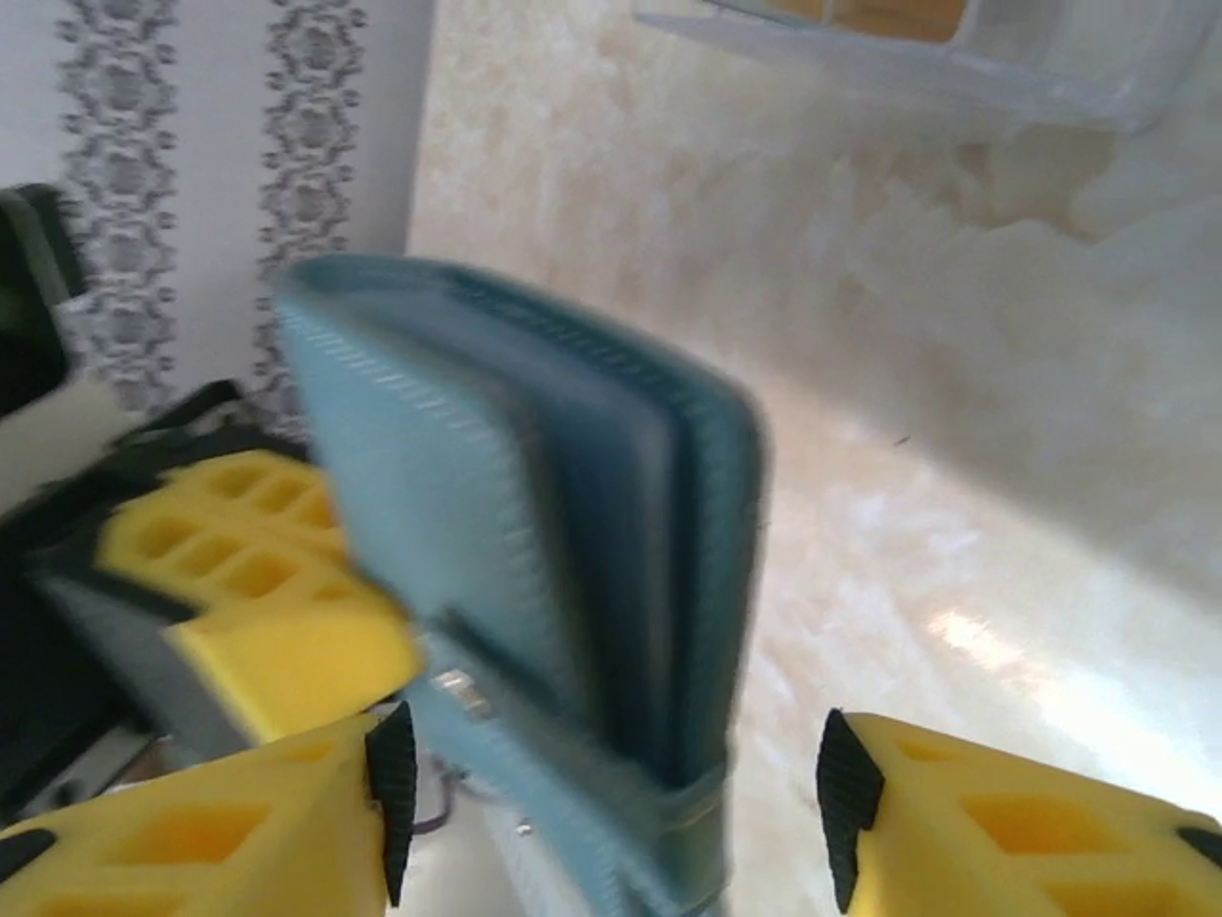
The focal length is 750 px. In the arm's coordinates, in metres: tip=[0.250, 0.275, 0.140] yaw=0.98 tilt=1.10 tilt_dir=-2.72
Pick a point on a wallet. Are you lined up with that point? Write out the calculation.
Wallet: at (548, 478)
Spot straight below the gripper: (1130, 641)
Offset right in the picture ~ 0.003 m
Offset up in the picture ~ 0.033 m
Picture right, in the arm's axes = (cos(yaw), sin(yaw)) = (cos(0.98), sin(0.98)) = (0.557, 0.830)
Picture up, in the arm's axes = (-sin(yaw), cos(yaw)) = (-0.830, 0.557)
Move = offset right * picture right + offset up * picture up = 0.003 * (0.557, 0.830) + 0.033 * (-0.830, 0.557) = (-0.026, 0.021) m
Goal = tip + move = (0.250, 0.275) + (-0.026, 0.021) = (0.224, 0.296) m
Distance to move = sqrt((-0.026)**2 + 0.021**2) = 0.033 m
Lined up (within 0.02 m)? 0.033 >= 0.02, so no
